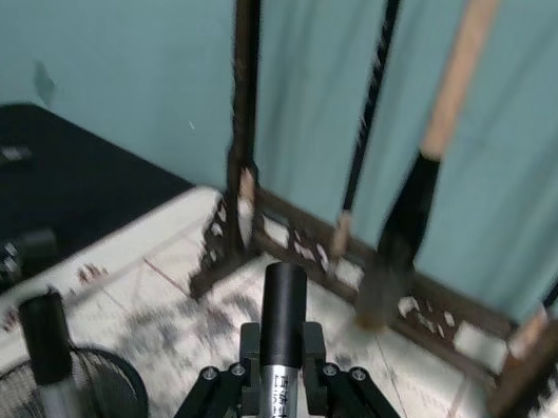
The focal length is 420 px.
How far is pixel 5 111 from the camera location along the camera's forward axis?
2.199 ft

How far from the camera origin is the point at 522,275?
35.2 cm

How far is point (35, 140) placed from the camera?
595mm

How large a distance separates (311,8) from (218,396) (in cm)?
32.0

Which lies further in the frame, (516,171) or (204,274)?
(204,274)

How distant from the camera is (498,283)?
1.203 ft

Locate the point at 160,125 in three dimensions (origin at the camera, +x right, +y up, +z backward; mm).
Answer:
(-154, 109, -534)

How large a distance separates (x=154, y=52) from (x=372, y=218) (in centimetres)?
31.5

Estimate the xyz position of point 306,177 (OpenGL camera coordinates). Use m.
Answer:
(0.028, 0.033, -0.437)

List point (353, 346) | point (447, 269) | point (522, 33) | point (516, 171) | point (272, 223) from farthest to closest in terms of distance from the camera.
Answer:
point (272, 223) → point (447, 269) → point (353, 346) → point (516, 171) → point (522, 33)

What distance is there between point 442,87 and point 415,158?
39mm

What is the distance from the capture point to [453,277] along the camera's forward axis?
1.278ft

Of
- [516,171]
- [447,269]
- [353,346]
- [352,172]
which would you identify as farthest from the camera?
[447,269]

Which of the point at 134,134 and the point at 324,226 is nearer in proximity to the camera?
the point at 324,226

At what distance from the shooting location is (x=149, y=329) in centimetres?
34.7

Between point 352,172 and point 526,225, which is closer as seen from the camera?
point 352,172

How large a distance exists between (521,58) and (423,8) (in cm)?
7.6

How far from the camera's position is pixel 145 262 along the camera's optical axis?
41.0 cm

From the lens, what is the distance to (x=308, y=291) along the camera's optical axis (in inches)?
15.69

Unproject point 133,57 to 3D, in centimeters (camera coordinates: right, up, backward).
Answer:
(-18.1, 18.9, -50.5)

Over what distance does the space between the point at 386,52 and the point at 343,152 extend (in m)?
0.19

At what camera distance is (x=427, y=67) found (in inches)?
12.68

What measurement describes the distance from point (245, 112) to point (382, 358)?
0.745 feet
